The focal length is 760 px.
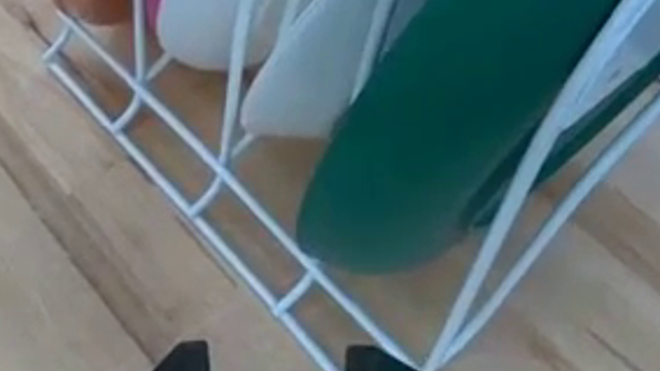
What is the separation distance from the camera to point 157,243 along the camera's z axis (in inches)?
15.19

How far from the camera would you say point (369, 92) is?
0.709 feet

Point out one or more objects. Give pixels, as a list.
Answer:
- wire rack (250, 227)

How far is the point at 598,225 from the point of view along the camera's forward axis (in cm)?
40.5

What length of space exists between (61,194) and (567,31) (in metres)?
0.286

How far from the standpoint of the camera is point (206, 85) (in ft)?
1.432

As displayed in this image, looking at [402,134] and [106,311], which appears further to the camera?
[106,311]

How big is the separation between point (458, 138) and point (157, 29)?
18.4 centimetres

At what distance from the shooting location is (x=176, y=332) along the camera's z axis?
36.0cm

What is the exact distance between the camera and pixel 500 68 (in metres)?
0.209

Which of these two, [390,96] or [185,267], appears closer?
[390,96]

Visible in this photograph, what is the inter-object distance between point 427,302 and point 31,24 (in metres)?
0.299

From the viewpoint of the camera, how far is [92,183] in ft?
1.327

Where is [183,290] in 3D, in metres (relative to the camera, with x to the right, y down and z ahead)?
(-0.074, 0.053, 0.372)

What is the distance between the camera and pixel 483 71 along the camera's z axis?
0.686 feet

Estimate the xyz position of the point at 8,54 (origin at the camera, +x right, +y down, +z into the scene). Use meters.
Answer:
(-0.199, -0.081, 0.452)

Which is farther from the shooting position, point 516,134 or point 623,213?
point 623,213

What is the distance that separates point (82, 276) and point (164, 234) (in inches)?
1.88
